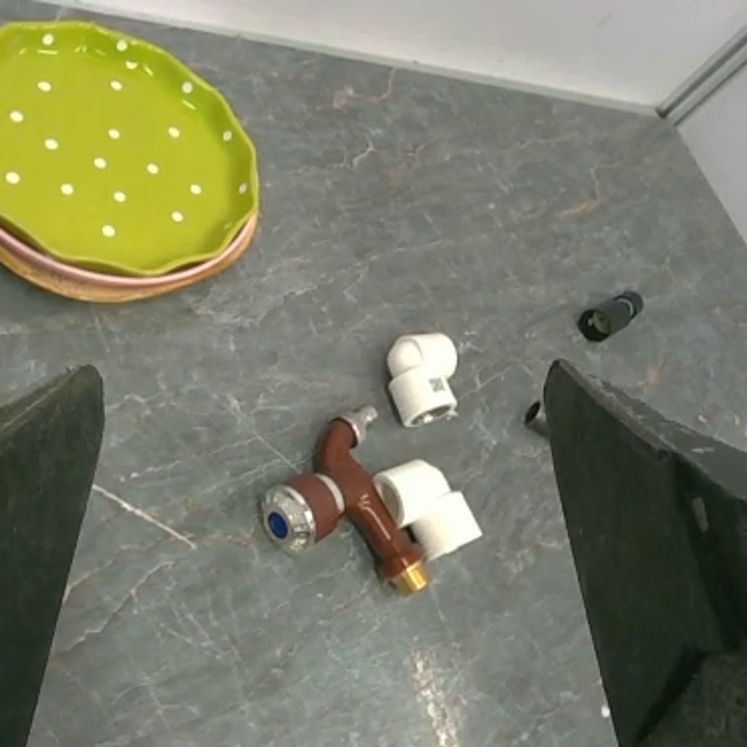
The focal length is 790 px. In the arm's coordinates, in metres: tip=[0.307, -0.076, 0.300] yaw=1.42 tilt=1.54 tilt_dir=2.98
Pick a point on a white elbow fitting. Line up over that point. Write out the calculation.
White elbow fitting: at (421, 359)
Spot straight below the gripper: (54, 676)
Gap right in the picture ≈ 0.188 m
Gap up in the picture ≈ 0.200 m
Picture right, in the arm's axes = (cos(yaw), sin(yaw)) = (cos(1.42), sin(1.42)) = (0.150, 0.989)
Picture up, in the arm's axes = (-sin(yaw), cos(yaw)) = (-0.989, 0.150)
Move = gap right * picture right + gap up * picture up = 0.188 * (0.150, 0.989) + 0.200 * (-0.989, 0.150) = (-0.170, 0.216) m
Goal = tip + move = (0.307, -0.076) + (-0.170, 0.216) = (0.137, 0.140) m
Length of the move = sqrt((-0.170)^2 + 0.216^2) = 0.275 m
Lined up to begin with (within 0.02 m)? 0.275 >= 0.02, so no
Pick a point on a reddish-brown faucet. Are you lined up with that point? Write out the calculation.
Reddish-brown faucet: at (305, 508)
Spot straight below the gripper: (54, 676)
Gap right in the picture ≈ 0.106 m
Gap up in the picture ≈ 0.084 m
Picture right, in the arm's axes = (cos(yaw), sin(yaw)) = (cos(1.42), sin(1.42)) = (0.150, 0.989)
Picture up, in the arm's axes = (-sin(yaw), cos(yaw)) = (-0.989, 0.150)
Move = gap right * picture right + gap up * picture up = 0.106 * (0.150, 0.989) + 0.084 * (-0.989, 0.150) = (-0.067, 0.117) m
Goal = tip + move = (0.307, -0.076) + (-0.067, 0.117) = (0.240, 0.041) m
Length of the move = sqrt((-0.067)^2 + 0.117^2) = 0.135 m
Lined up (within 0.02 m)? 0.135 >= 0.02, so no
